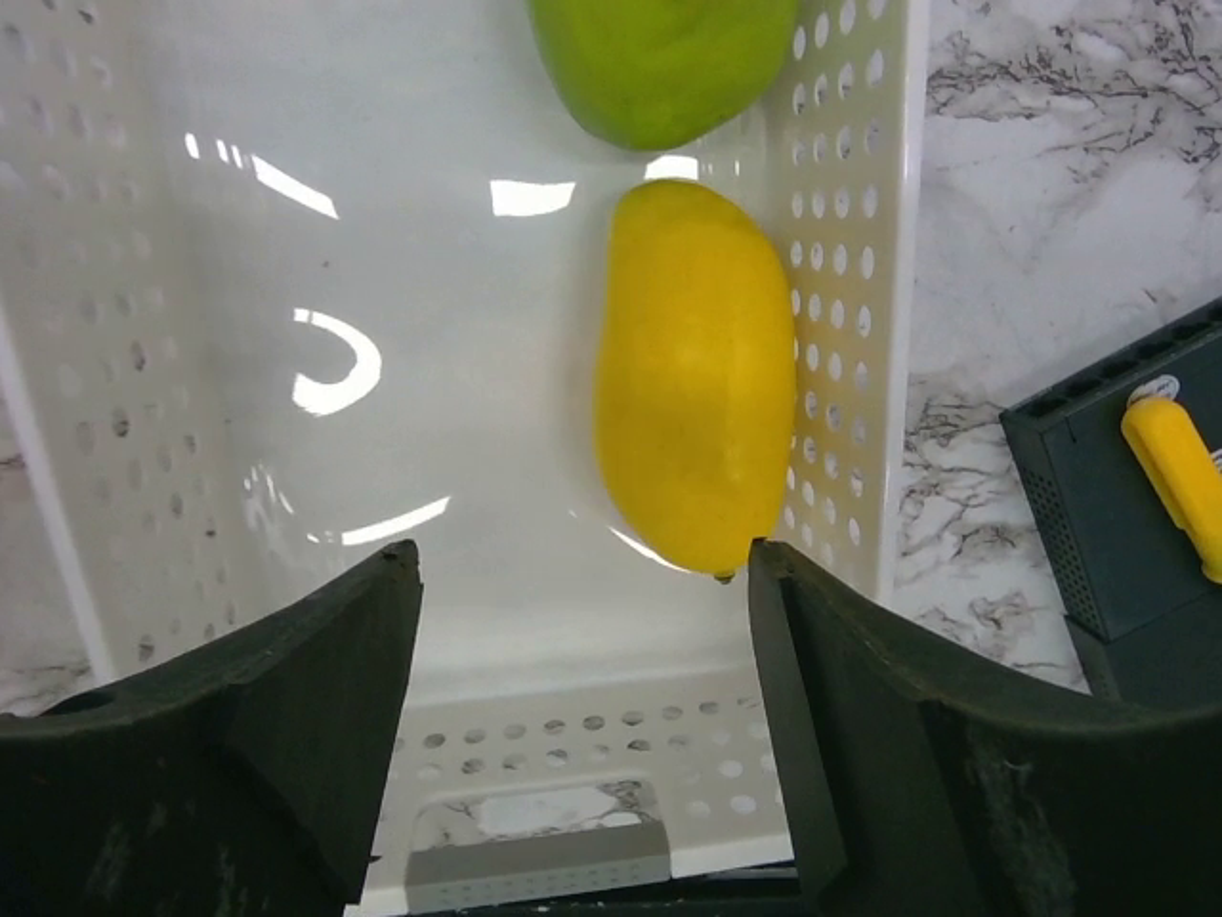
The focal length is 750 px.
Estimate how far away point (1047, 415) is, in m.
0.267
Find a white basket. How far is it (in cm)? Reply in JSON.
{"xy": [302, 230], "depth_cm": 23.6}
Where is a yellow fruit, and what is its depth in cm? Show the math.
Position in the image: (694, 386)
Edge pixels: (677, 564), (715, 194)
Apparent size = sqrt((715 - 677)^2 + (564 - 194)^2) = 372 px
Actual size ≈ 11.1 cm
Depth = focal length * actual size / apparent size = 750 * 11.1 / 372 = 22.4 cm
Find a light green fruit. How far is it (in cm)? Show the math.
Position in the image: (646, 71)
Edge pixels: (550, 75), (776, 75)
Apparent size = 776 - 550 = 226 px
Actual size ≈ 5.9 cm
Depth = focal length * actual size / apparent size = 750 * 5.9 / 226 = 19.6 cm
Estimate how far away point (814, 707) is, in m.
0.104
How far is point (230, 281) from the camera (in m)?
0.239
